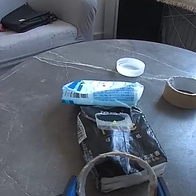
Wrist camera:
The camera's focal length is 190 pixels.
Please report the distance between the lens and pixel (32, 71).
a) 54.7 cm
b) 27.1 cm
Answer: b
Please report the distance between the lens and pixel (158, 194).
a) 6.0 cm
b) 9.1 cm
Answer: b
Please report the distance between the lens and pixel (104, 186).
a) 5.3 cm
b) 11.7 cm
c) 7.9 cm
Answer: b
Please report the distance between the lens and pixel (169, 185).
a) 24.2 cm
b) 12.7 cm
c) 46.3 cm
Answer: b
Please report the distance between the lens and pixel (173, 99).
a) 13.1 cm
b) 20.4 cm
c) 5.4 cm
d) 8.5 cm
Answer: b
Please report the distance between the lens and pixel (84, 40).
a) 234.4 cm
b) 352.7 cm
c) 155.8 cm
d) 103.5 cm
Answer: d
